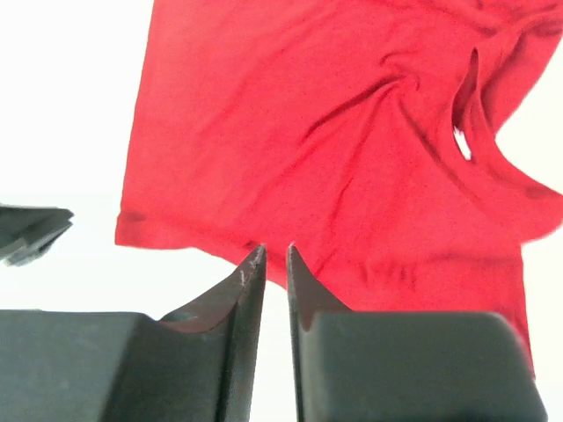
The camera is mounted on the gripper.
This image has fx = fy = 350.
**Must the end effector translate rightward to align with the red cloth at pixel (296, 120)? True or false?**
True.

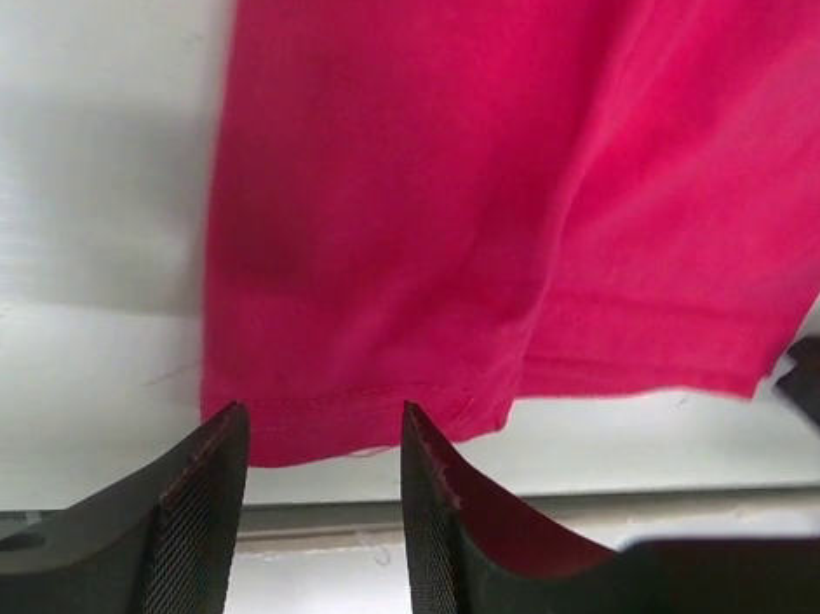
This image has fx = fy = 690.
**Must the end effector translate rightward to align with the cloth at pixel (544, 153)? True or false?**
True.

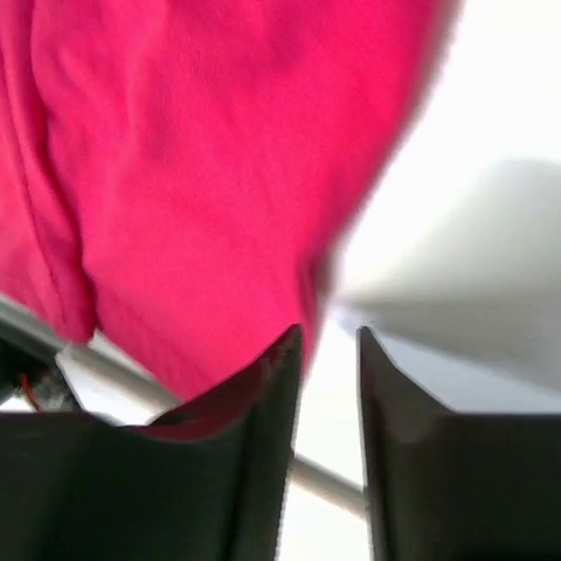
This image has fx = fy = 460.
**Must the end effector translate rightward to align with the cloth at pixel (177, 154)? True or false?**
False.

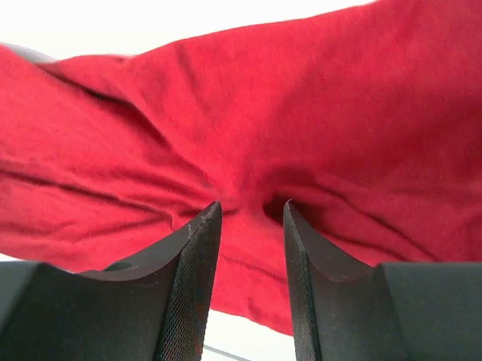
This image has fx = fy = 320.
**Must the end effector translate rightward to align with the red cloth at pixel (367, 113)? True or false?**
True.

